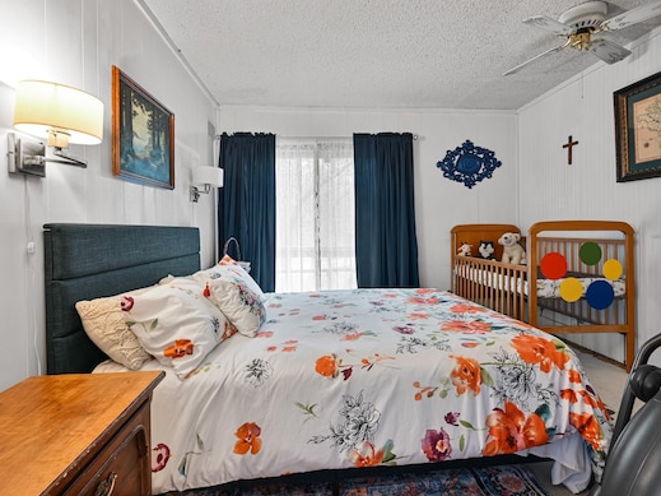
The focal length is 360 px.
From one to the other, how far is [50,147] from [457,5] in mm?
2320

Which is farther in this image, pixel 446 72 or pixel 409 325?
pixel 446 72

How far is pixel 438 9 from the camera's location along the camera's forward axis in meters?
2.25

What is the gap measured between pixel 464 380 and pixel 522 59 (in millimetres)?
2722

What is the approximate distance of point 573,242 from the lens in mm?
3355

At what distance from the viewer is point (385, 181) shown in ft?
13.0

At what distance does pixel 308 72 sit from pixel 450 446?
2900mm

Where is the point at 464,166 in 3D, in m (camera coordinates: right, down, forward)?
(1.54, -0.94, 4.14)

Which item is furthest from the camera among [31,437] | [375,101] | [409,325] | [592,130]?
[375,101]

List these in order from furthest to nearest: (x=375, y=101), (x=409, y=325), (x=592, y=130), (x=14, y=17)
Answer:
(x=375, y=101), (x=592, y=130), (x=409, y=325), (x=14, y=17)

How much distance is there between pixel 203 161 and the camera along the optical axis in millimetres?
3341

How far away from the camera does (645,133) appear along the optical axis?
8.66ft

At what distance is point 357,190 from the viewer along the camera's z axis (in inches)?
156

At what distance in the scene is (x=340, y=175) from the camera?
403 cm

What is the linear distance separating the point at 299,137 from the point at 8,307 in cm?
318

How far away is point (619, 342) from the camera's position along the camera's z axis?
297cm

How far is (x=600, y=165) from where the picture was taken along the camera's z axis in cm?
308

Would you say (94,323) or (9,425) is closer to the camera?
(9,425)

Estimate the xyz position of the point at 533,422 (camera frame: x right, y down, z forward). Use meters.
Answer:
(0.84, 0.73, 1.51)

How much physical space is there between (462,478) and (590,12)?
2.76 meters

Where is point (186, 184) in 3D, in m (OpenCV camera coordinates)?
(-1.15, -0.51, 2.89)

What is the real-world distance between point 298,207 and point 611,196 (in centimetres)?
286
